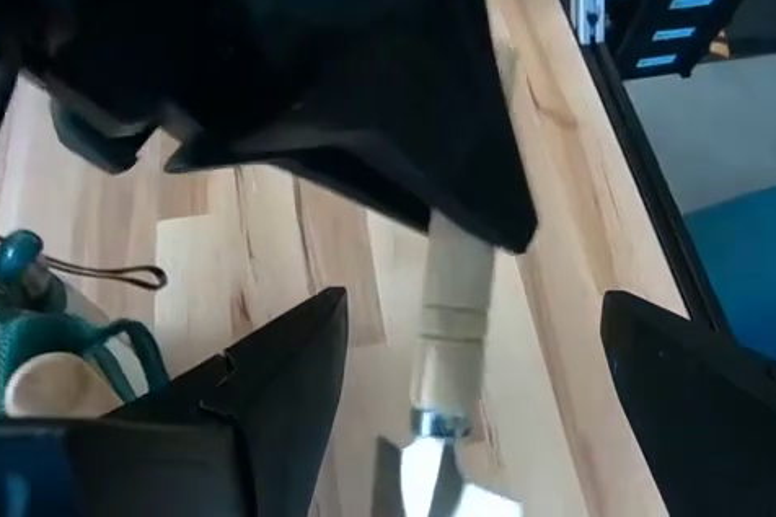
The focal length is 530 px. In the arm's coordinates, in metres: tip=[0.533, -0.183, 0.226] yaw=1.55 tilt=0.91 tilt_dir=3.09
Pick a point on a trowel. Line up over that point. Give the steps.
Trowel: at (447, 338)
Spot straight below the gripper: (464, 351)
Error right in the picture ≈ -0.004 m
Error up in the picture ≈ 0.003 m
Picture right, in the arm's axes = (cos(yaw), sin(yaw)) = (cos(1.55), sin(1.55)) = (0.021, 1.000)
Picture up, in the arm's axes = (-sin(yaw), cos(yaw)) = (-1.000, 0.021)
Move = error right × picture right + error up × picture up = -0.004 × (0.021, 1.000) + 0.003 × (-1.000, 0.021) = (-0.003, -0.004) m
New position = tip + move = (0.533, -0.183) + (-0.003, -0.004) = (0.530, -0.187) m
Length of the move = √((-0.003)² + (-0.004)²) = 0.005 m
Already lined up (within 0.02 m)? 0.005 < 0.02, so yes
